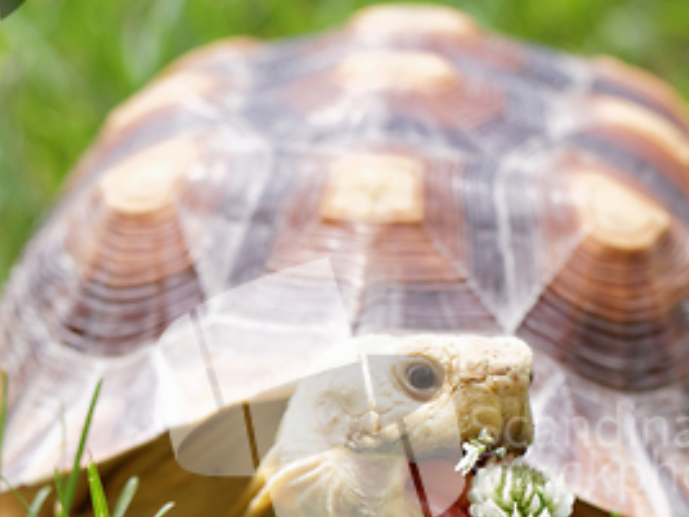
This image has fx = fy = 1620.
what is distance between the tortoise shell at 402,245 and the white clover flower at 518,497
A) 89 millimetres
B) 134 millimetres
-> A
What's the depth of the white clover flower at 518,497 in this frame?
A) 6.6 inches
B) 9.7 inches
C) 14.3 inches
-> B
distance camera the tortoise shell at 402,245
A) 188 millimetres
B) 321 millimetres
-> B
